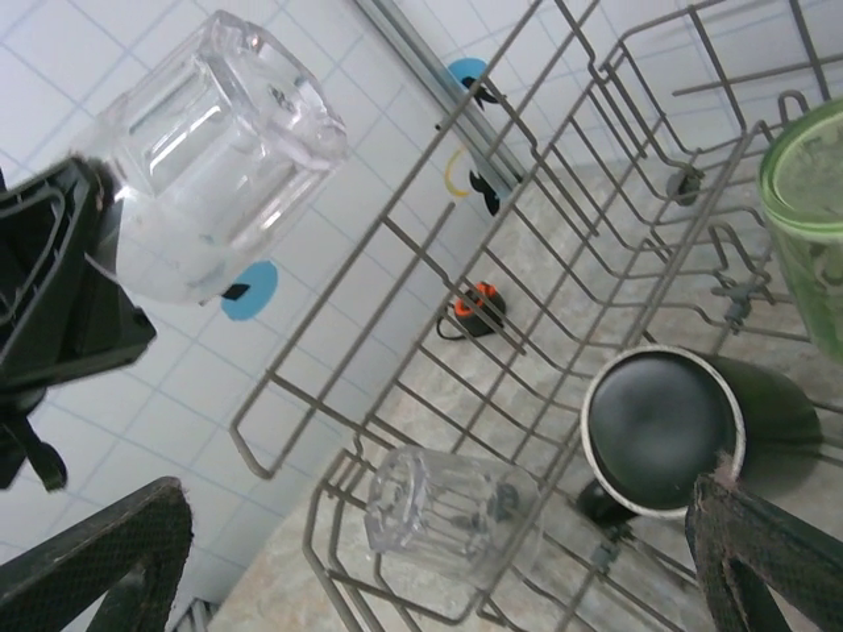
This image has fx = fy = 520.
**Question:** How much more must the gripper move forward for its fingers to be level with the black cup located at (659,428) (cm)? A rough figure will do.
**Answer:** 12 cm

**Question:** Which side would I find the black cup located at (659,428) on relative to my fingers, left or right?
**Answer:** right

